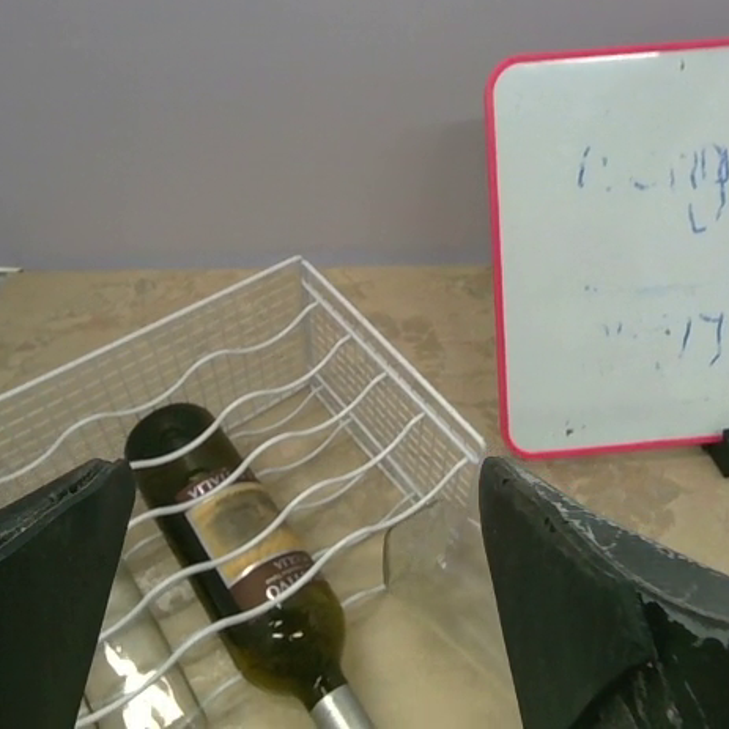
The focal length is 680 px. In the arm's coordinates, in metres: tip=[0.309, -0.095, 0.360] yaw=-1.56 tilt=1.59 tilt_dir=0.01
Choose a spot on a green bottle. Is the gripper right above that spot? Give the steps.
Green bottle: at (247, 562)
Spot straight below the gripper: below the picture
Gap right in the picture: about -0.048 m
Gap up in the picture: about 0.110 m
Picture right, in the arm's axes = (cos(yaw), sin(yaw)) = (cos(-1.56), sin(-1.56)) = (0.011, -1.000)
Picture up, in the arm's axes = (-sin(yaw), cos(yaw)) = (1.000, 0.011)
Move = gap right * picture right + gap up * picture up = -0.048 * (0.011, -1.000) + 0.110 * (1.000, 0.011) = (0.109, 0.049) m
New position = tip + move = (0.309, -0.095) + (0.109, 0.049) = (0.418, -0.046) m
Distance to move = sqrt(0.109^2 + 0.049^2) = 0.120 m
Lined up (within 0.02 m)? 0.120 >= 0.02, so no
